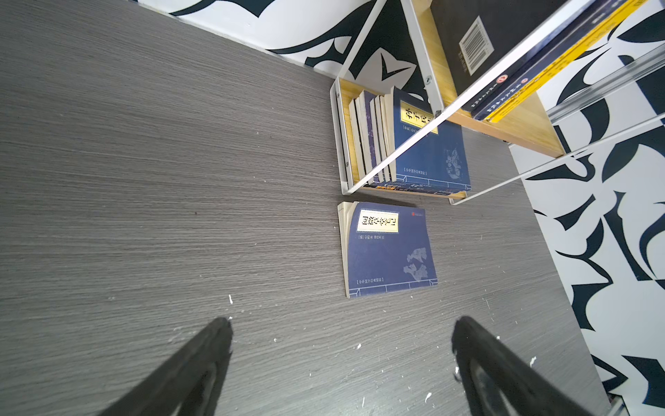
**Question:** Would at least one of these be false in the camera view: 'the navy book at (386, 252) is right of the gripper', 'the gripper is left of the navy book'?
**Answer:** No.

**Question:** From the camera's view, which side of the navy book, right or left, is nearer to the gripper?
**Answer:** Left.

